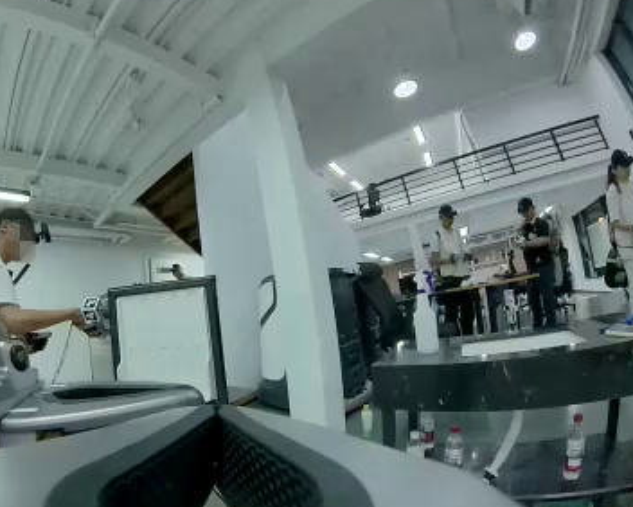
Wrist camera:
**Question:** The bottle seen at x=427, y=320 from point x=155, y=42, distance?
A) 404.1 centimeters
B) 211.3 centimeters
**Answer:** B

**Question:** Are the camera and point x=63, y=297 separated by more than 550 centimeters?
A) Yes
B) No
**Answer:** B

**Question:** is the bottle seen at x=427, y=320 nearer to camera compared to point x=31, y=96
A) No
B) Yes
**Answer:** B

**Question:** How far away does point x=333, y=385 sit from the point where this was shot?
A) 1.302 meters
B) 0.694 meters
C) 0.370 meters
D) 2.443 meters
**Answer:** A

